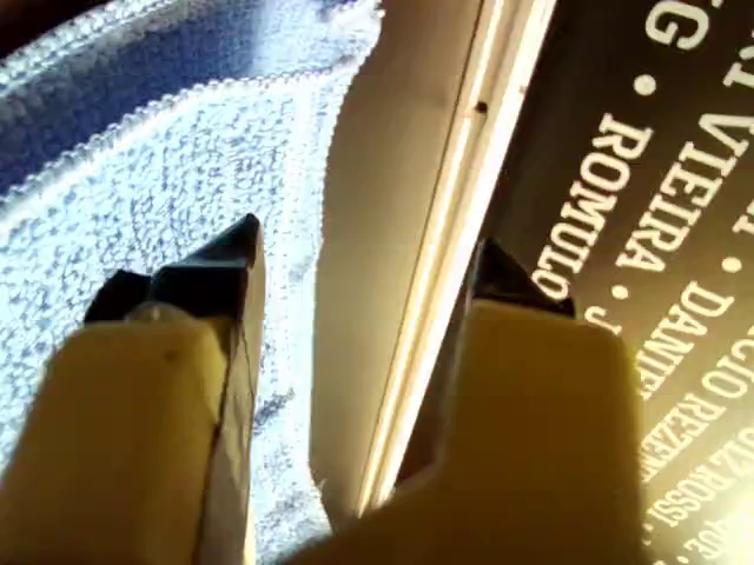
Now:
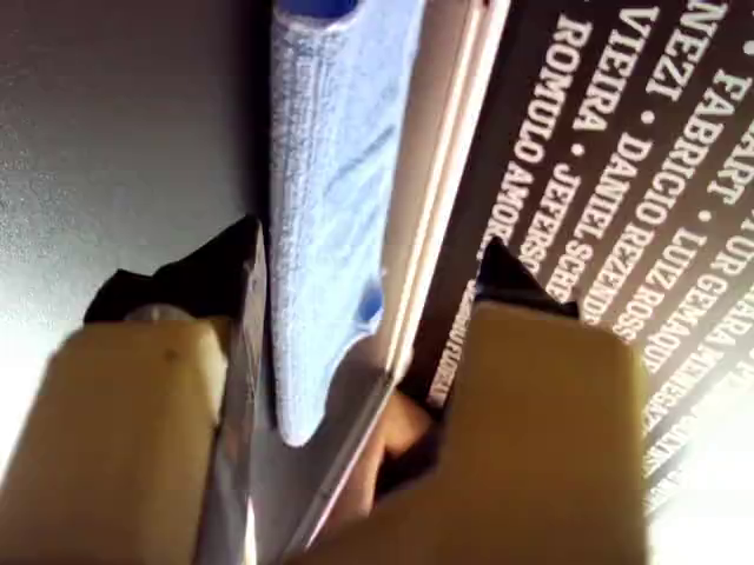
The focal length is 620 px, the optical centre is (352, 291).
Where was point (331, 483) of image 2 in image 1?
out of view
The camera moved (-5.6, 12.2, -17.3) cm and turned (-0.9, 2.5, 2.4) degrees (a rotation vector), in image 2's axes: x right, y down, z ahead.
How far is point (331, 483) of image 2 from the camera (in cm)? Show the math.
Same point in image 1: out of view, so can't triangulate
Estimated depth ≈ 78.2 cm
